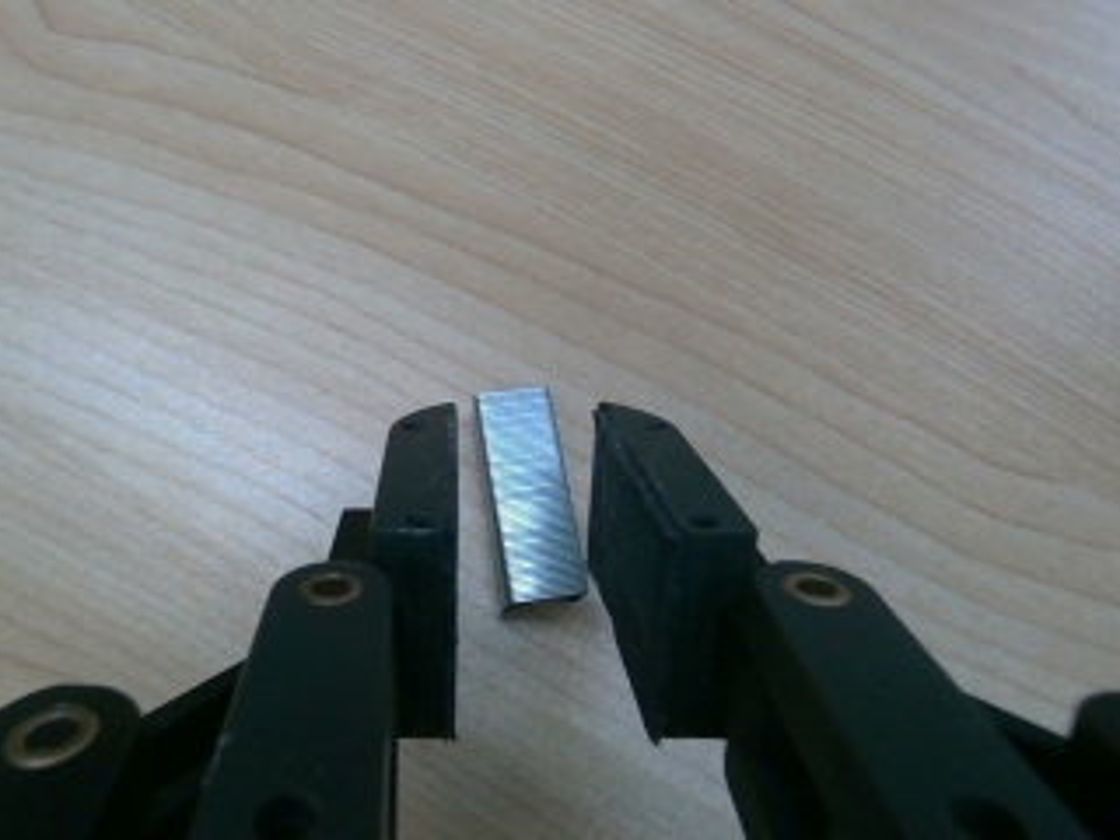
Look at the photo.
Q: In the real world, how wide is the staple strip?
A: 0.011 m
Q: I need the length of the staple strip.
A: 0.031 m
